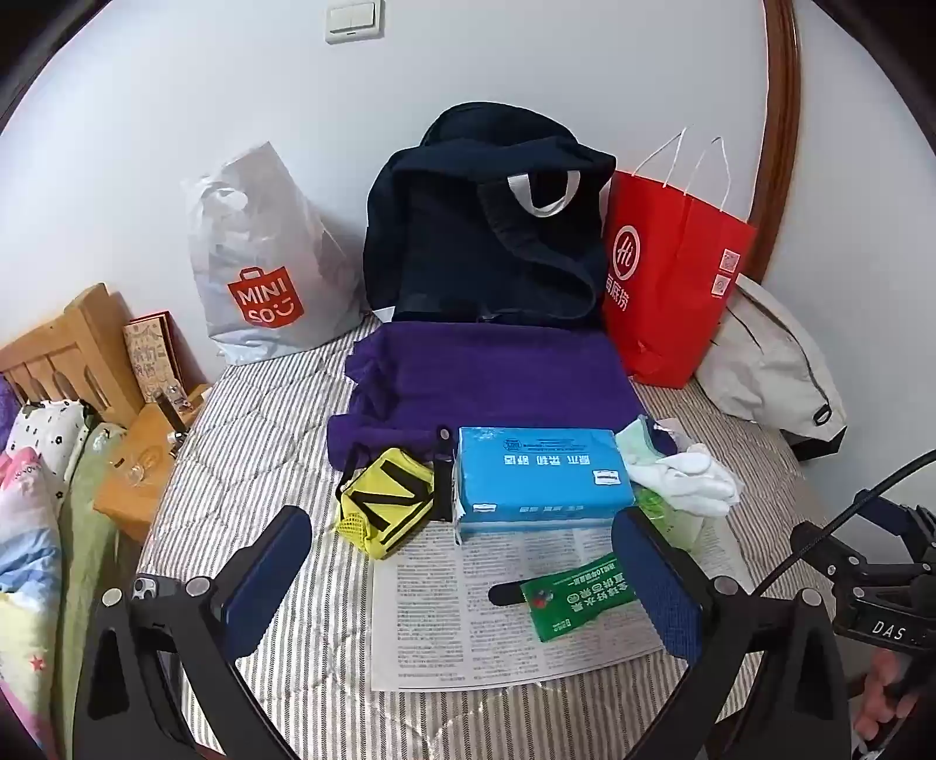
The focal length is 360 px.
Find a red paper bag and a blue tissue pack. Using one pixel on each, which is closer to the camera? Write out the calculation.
Red paper bag: at (677, 252), depth ≈ 34.5 cm
Blue tissue pack: at (518, 479), depth ≈ 29.4 cm
Compare the depths: 29.4 < 34.5
Closer: blue tissue pack
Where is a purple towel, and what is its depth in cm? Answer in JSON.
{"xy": [420, 376], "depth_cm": 46.0}
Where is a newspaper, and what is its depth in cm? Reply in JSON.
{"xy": [437, 632], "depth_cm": 24.6}
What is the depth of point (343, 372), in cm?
47.8
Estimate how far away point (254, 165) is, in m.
0.269
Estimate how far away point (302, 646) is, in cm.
22.5
